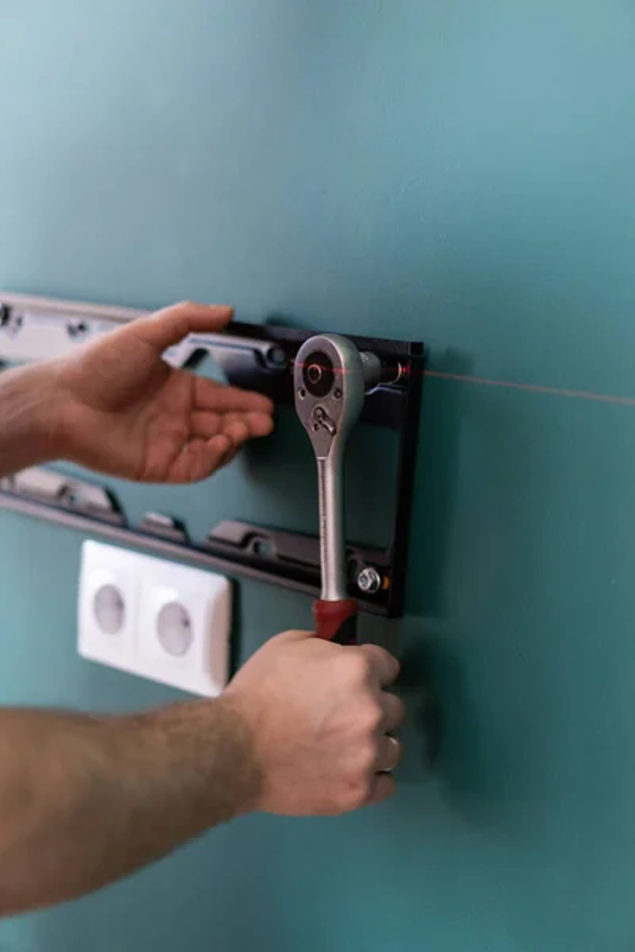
Query: Nearer to camera: the point at (623, 668), or the white electrical outlet @ (154, 619)?
Result: the point at (623, 668)
Query: Looking at this photo, what's the depth of the point at (429, 741), in cm?
Result: approximately 86.6 cm
Query: How far are the chrome ratchet head @ (329, 391) and the white electrical outlet @ (154, 619) from each other, in cm?
Result: approximately 25.5 cm
Query: What is the direct line distance between the ratchet wrench @ (329, 437) and the point at (592, 246), in cm?
Result: approximately 17.4 cm
Query: Depth of the chrome ratchet head @ (329, 391) from the viewer, in cm?
Result: approximately 79.5 cm
Query: What's the camera depth reading for the ratchet wrench, in cm?
Result: approximately 80.5 cm
Query: depth from camera for the point at (592, 246)
Report lengths in cm.
Result: approximately 76.4 cm
Query: Give me the depth of the point at (370, 763). Report lengths in cm.
Result: approximately 78.9 cm
